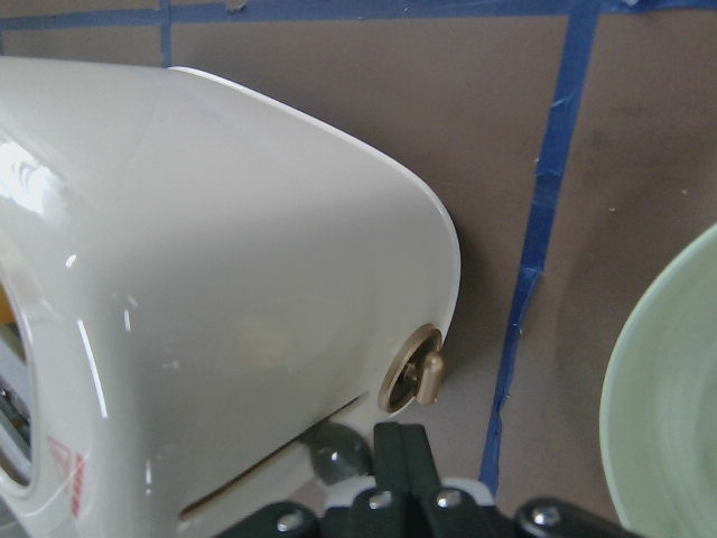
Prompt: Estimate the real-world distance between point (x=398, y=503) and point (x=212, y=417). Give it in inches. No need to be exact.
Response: approximately 2 in

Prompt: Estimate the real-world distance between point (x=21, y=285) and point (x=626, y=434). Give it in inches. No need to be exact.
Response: approximately 8 in

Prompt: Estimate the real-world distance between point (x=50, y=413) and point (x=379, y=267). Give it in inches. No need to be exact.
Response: approximately 4 in

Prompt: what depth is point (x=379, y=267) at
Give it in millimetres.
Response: approximately 176 mm

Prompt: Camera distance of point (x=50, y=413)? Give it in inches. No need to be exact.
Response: approximately 5 in

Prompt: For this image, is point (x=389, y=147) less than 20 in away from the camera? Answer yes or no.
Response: yes

